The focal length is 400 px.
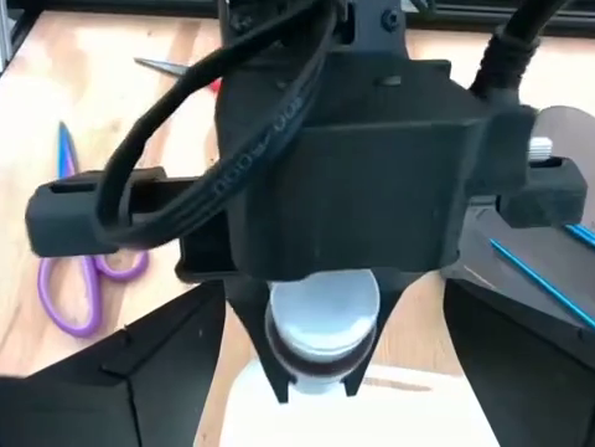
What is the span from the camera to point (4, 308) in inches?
10.83

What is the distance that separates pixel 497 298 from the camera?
89mm

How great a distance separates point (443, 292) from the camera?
0.956 ft

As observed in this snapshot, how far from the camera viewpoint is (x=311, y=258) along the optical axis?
0.078 metres

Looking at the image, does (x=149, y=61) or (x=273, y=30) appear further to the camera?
(x=149, y=61)

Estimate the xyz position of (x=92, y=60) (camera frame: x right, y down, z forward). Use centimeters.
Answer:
(-21.7, -17.3, 41.7)

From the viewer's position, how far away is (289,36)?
105 mm

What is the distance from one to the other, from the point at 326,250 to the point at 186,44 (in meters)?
0.431

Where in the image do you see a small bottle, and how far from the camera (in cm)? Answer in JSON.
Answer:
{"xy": [322, 314], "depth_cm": 10.9}

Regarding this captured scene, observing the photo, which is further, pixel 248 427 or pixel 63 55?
pixel 63 55

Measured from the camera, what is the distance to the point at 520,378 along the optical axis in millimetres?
75

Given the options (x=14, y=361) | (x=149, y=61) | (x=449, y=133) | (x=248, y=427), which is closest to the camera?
(x=449, y=133)

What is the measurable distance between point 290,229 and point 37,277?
28.8 centimetres

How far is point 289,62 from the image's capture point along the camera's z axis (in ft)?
0.341

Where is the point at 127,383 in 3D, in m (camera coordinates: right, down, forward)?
(-0.025, 0.023, 0.057)

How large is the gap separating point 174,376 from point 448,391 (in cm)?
15.7

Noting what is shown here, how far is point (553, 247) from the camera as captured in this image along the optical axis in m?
0.309

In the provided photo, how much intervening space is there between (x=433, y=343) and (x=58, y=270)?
0.901 ft
